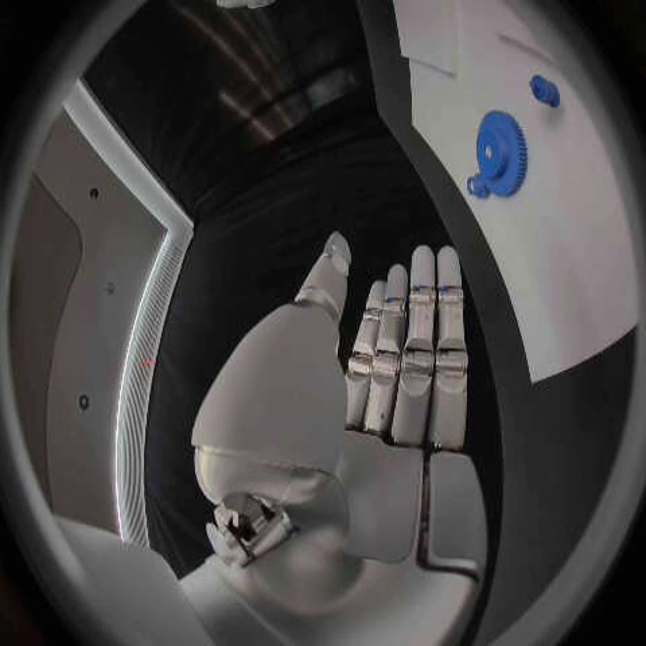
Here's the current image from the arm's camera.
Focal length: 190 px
Q1. the spot at pixel <178, 306> further than 80 inches from cam
A1. no

Q2. The spot at pixel <306, 245> vs the spot at pixel <191, 273>: is the first one farther from the camera?
A2. no

Q3. Compare the depth of the spot at pixel <207, 288> and the spot at pixel <377, 171>. Which is farther?
A3. the spot at pixel <207, 288>

